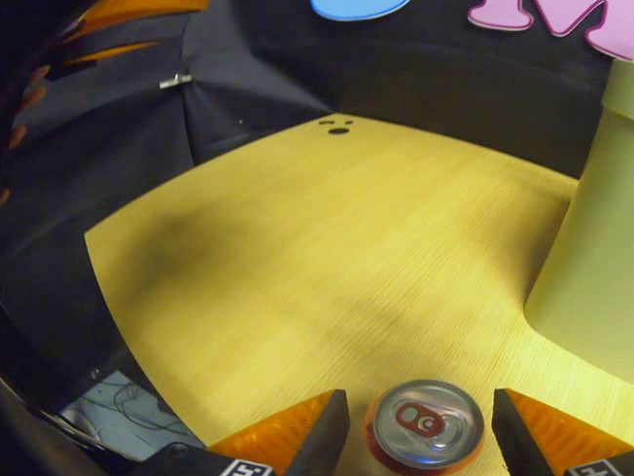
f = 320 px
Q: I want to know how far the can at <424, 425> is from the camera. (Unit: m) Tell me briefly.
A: Roughly 0.106m from the viewpoint.
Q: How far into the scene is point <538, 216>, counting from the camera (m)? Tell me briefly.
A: It's about 0.380m away.
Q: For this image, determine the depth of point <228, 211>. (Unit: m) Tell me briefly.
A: It's about 0.495m away.
